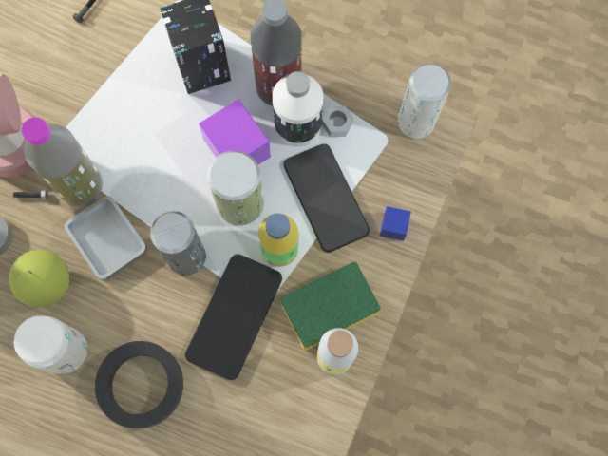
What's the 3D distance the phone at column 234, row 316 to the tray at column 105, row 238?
20.9 cm
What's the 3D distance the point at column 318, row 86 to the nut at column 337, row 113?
9.4 cm
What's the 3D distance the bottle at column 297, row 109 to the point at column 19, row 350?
45.0 cm
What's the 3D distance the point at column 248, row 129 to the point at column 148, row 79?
19.2 cm
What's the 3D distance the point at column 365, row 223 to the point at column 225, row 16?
100.0 cm
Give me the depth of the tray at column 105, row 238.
108.2 cm
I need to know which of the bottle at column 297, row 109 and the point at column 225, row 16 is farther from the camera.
The point at column 225, row 16
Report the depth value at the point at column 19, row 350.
92.9 cm
